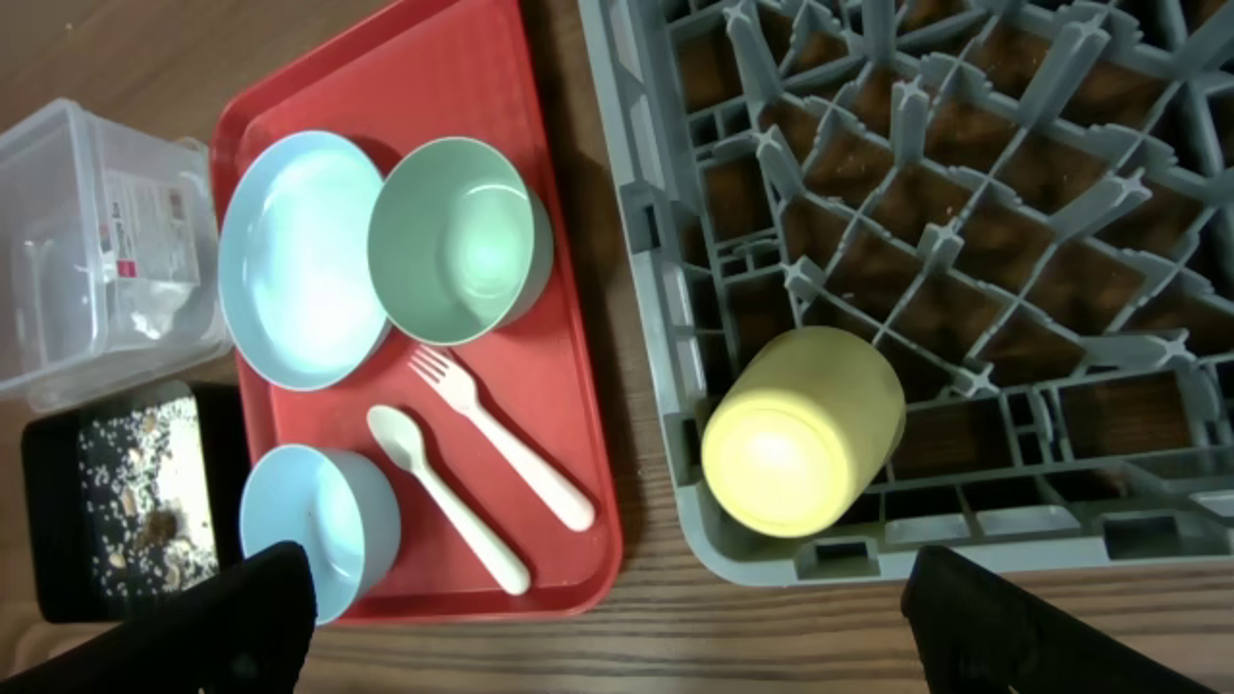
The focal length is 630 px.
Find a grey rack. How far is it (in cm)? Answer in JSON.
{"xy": [926, 193], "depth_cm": 29.4}
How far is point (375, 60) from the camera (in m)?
0.44
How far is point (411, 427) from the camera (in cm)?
41.7
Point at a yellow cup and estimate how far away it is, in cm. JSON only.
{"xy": [801, 428], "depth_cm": 21.7}
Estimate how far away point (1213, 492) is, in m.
0.21
